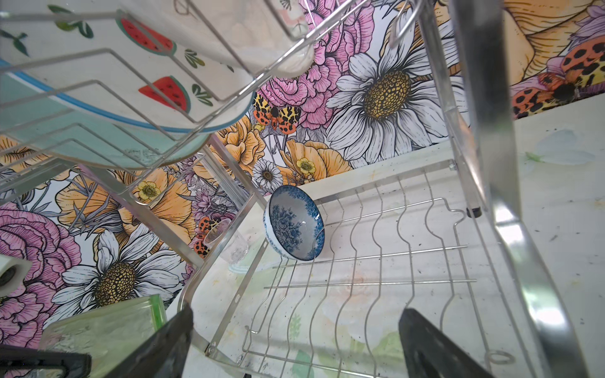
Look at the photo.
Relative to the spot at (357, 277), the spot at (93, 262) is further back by 8.4 inches.
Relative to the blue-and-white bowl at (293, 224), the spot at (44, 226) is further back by 4.1 inches.
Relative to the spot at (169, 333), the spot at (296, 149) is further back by 22.6 inches.
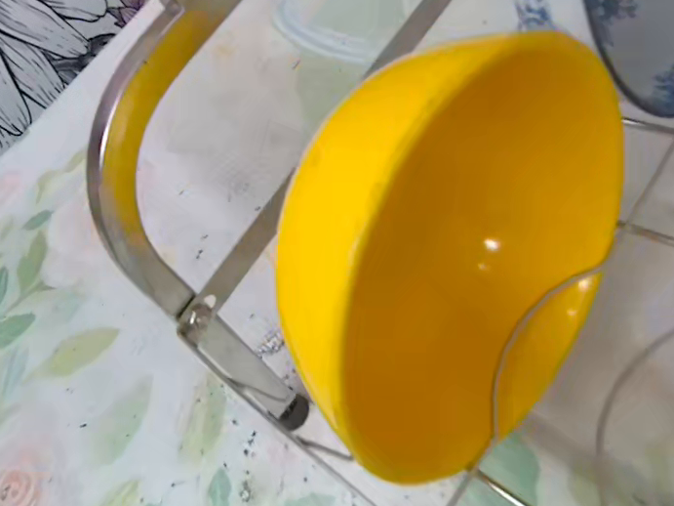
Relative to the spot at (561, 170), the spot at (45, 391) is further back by 6.8 inches.
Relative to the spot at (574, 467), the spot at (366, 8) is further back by 7.6 inches.
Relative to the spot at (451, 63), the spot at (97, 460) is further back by 7.1 inches.
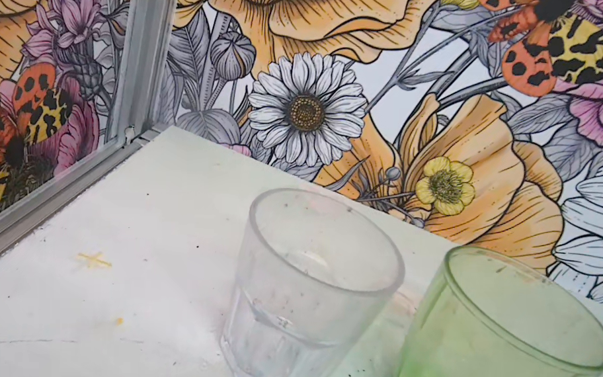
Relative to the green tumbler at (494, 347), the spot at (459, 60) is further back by 9.8 inches.
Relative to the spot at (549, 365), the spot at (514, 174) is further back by 11.3 inches.
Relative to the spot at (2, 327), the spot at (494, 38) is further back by 10.0 inches.
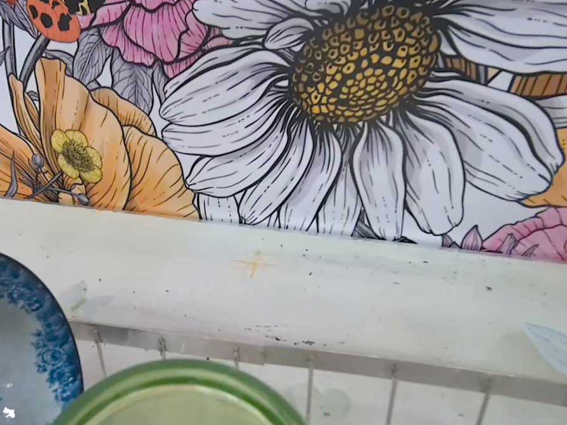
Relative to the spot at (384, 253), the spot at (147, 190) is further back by 2.3 inches.
